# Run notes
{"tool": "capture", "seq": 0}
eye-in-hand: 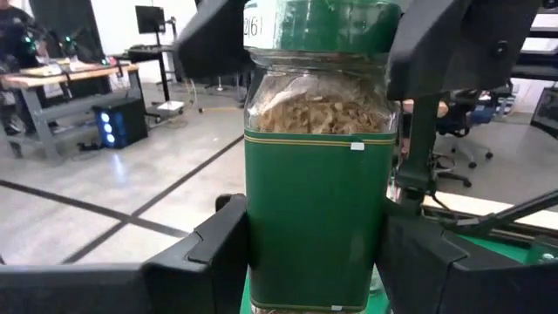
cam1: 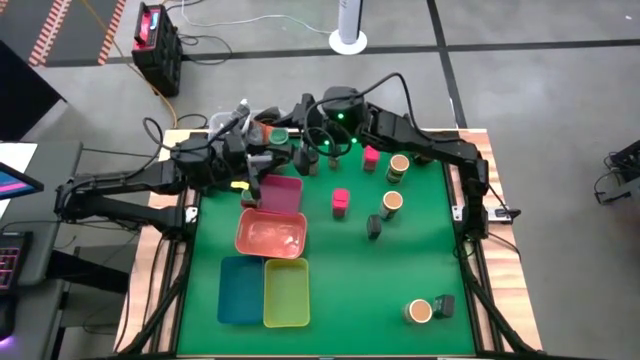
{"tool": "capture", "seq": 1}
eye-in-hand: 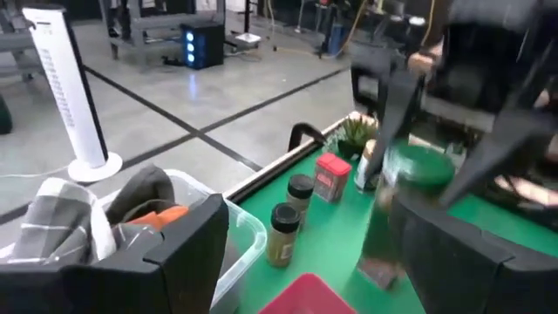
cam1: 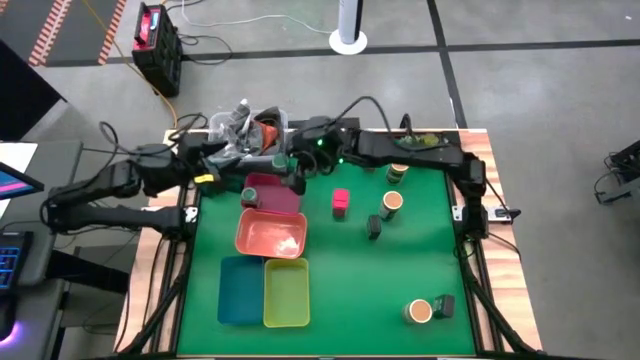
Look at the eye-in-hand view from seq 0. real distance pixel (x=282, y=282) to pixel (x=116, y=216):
2.41 meters
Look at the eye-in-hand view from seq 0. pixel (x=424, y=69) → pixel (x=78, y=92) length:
3.86 meters
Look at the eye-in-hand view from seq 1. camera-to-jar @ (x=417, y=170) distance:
0.18 meters
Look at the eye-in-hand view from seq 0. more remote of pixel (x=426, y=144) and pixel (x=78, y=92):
pixel (x=78, y=92)
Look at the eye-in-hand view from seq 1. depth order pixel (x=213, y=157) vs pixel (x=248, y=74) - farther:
pixel (x=248, y=74)
